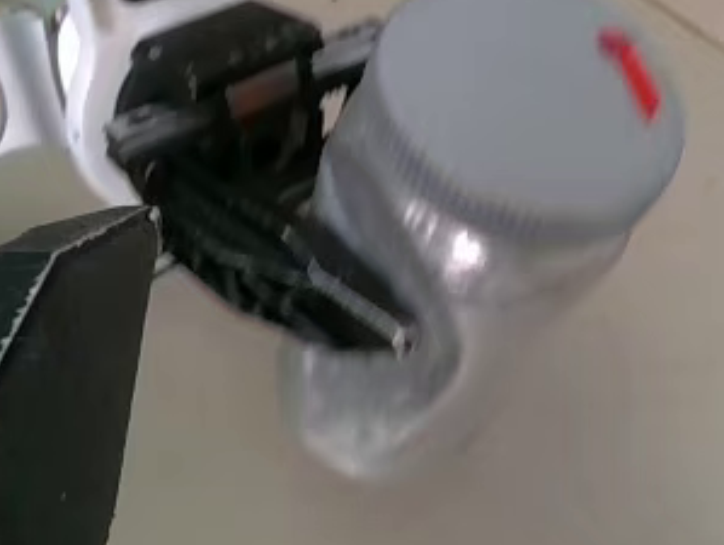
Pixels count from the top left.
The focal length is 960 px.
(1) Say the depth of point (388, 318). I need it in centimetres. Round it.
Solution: 18 cm
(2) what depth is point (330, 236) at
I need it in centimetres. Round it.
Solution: 19 cm
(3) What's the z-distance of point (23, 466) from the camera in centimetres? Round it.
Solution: 7 cm
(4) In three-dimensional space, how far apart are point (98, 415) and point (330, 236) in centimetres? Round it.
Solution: 11 cm
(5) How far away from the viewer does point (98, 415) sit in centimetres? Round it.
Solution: 8 cm
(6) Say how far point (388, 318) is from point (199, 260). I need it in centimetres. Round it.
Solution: 6 cm
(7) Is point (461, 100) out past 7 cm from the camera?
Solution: yes
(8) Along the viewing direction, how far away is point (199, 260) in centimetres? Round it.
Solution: 22 cm
